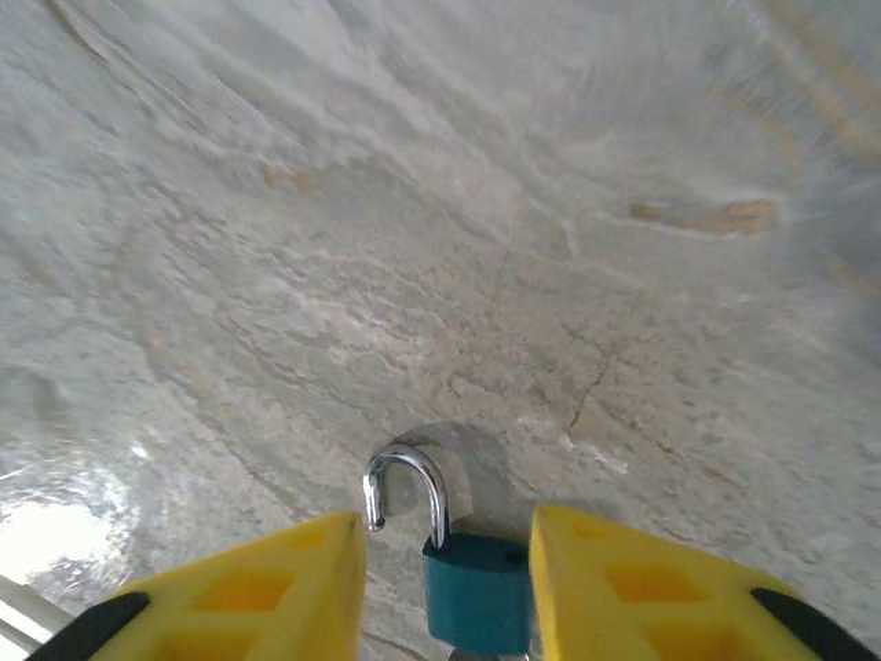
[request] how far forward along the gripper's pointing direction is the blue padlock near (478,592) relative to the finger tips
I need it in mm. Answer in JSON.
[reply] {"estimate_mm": 12}
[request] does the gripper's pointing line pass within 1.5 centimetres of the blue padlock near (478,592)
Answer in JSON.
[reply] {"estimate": false}
